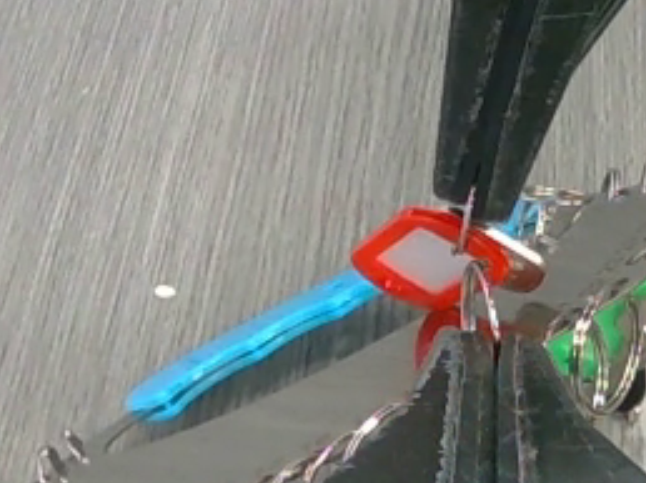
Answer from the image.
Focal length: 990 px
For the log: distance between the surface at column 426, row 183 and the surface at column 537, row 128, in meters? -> 0.158 m.
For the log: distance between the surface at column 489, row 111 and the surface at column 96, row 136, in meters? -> 0.206 m.
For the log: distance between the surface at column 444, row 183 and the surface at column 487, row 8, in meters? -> 0.032 m.
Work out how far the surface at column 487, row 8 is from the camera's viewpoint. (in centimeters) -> 13.1 cm.
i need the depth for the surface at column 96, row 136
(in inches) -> 12.8 in.
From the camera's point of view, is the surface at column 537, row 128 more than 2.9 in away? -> Yes.
